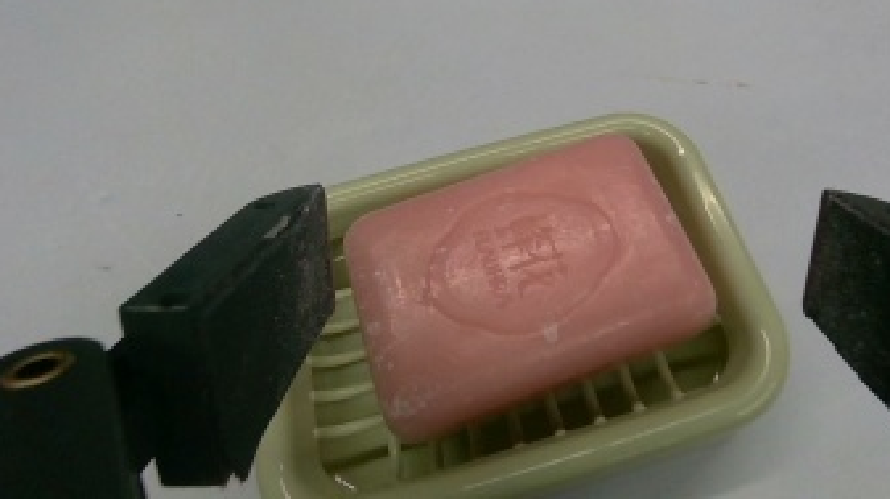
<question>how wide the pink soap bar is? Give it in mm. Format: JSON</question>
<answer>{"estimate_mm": 50}</answer>
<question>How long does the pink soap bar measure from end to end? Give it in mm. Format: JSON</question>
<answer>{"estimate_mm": 74}</answer>
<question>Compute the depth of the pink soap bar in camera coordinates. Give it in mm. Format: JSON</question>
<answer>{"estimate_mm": 126}</answer>
